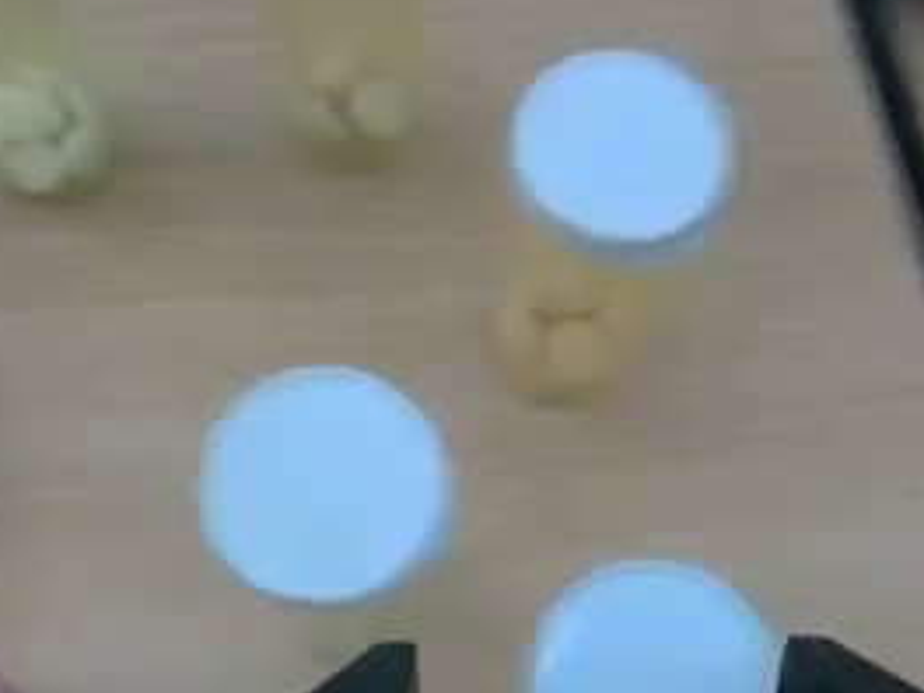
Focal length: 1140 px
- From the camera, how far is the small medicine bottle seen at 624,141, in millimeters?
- 138 millimeters
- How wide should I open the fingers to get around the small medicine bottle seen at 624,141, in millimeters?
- 23 millimeters
